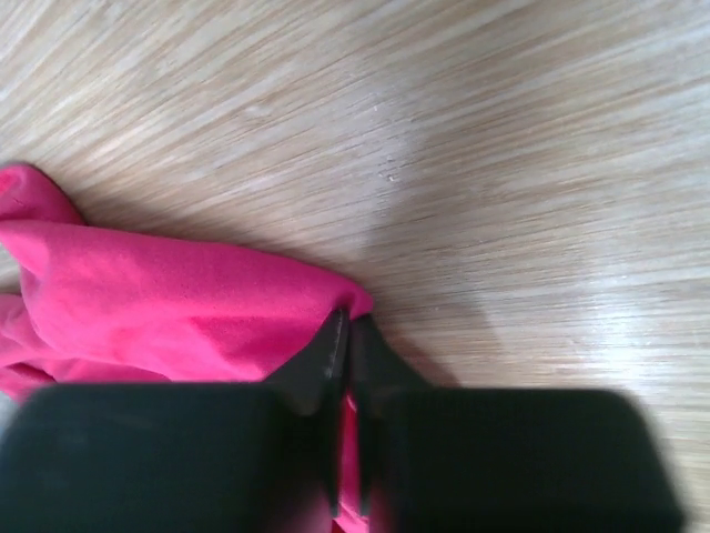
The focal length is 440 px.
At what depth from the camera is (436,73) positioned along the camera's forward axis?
9.2 centimetres

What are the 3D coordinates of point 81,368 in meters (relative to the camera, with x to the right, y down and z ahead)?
(-0.150, 0.055, 0.234)

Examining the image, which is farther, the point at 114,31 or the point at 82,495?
the point at 114,31

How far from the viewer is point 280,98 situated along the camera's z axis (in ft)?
0.363

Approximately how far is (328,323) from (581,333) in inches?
2.85

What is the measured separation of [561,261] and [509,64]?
5.1cm

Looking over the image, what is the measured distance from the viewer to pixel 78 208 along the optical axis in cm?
17.9

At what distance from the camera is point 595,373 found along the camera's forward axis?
0.430 ft

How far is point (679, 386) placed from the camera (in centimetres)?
12.2

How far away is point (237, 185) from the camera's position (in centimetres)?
13.6

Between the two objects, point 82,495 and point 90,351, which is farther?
point 90,351

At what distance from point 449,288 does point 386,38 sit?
71mm

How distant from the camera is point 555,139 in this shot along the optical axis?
9.2 cm

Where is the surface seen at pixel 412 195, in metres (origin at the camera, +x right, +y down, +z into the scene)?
(0.015, -0.018, 0.115)

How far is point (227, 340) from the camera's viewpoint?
0.532 feet

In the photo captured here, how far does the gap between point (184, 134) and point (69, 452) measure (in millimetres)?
117

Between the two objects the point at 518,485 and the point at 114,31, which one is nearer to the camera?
the point at 518,485

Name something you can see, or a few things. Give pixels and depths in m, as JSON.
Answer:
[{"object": "pink cloth", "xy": [168, 301], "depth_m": 0.152}]
